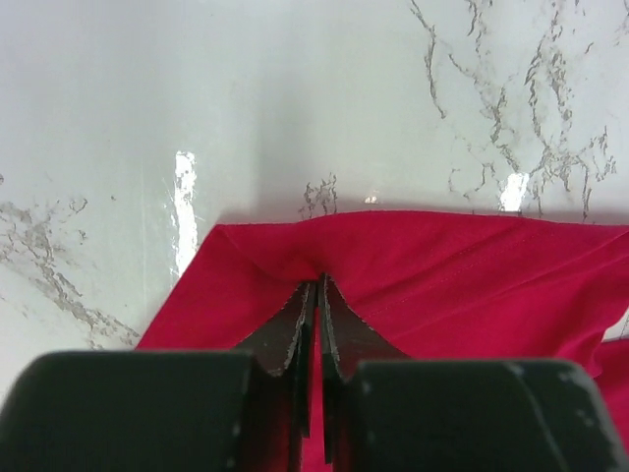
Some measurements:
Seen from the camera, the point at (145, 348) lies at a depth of 152 mm.
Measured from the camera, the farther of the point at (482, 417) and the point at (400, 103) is the point at (400, 103).
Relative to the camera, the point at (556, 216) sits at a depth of 158 mm.
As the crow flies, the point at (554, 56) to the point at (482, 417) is 150 mm.
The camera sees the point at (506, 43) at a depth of 133 mm.
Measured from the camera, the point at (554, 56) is 137 mm away.
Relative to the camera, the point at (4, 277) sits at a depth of 139 mm.
